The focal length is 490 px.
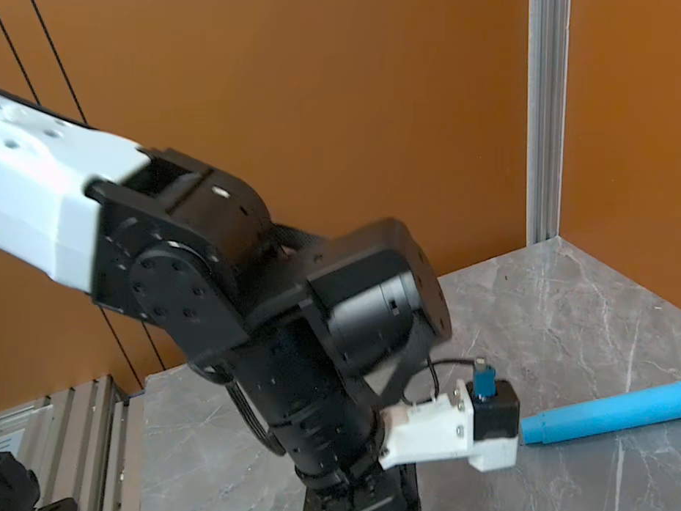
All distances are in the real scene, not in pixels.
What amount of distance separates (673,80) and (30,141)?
0.633 metres

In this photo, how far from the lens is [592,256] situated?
76.6cm

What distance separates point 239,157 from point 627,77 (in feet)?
1.712

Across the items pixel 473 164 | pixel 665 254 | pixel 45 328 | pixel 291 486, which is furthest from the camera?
pixel 473 164

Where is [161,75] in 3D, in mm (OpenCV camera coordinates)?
(-199, -191, 643)

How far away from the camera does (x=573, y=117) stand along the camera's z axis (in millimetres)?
742

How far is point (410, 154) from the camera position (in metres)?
0.754

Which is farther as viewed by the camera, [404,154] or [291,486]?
[404,154]

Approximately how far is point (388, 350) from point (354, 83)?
1.714 feet

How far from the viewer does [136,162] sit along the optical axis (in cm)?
26.3

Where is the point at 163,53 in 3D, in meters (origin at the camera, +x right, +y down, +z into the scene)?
(-0.194, -0.212, 0.634)

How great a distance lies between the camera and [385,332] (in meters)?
0.242

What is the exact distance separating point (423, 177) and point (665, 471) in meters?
0.504

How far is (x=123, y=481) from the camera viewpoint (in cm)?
58.9

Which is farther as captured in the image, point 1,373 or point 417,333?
point 1,373

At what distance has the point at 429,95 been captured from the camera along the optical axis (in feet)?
2.391

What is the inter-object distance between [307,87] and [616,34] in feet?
1.348

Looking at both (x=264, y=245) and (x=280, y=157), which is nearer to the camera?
(x=264, y=245)

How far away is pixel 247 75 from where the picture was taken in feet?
2.183

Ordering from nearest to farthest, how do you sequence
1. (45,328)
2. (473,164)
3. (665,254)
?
(665,254)
(45,328)
(473,164)

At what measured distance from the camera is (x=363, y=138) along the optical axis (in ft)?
2.386

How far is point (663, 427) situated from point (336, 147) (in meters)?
0.530

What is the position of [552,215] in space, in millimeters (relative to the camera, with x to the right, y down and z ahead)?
(375, -66, 833)
